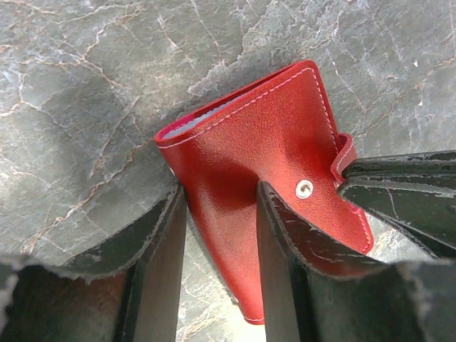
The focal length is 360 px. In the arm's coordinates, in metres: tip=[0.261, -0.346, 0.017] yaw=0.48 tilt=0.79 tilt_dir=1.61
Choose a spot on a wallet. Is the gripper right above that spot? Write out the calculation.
Wallet: pixel (261, 137)
Where the gripper would land: (220, 191)
Offset right in the picture ≈ 0.013 m
Offset up in the picture ≈ 0.023 m
Picture right, in the arm's axes = (cos(yaw), sin(yaw)) = (cos(0.48), sin(0.48)) = (0.887, 0.462)
Picture up, in the arm's axes = (-sin(yaw), cos(yaw)) = (-0.462, 0.887)
Move = offset right × picture right + offset up × picture up = 0.013 × (0.887, 0.462) + 0.023 × (-0.462, 0.887) = (0.001, 0.026) m
New position = tip + move = (0.261, -0.346) + (0.001, 0.026) = (0.262, -0.320) m
Length of the move = √(0.001² + 0.026²) = 0.026 m
Lined up (within 0.02 m)? 0.026 ≥ 0.02, so no
